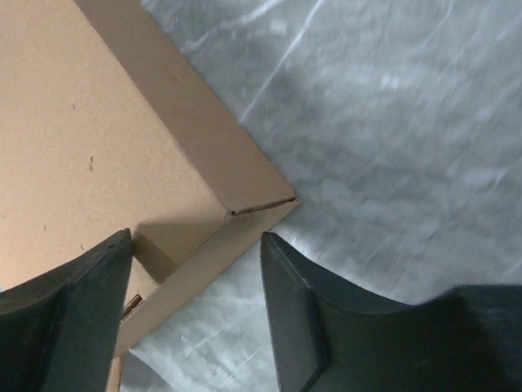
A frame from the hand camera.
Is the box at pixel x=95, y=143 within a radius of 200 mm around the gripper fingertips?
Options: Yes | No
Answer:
Yes
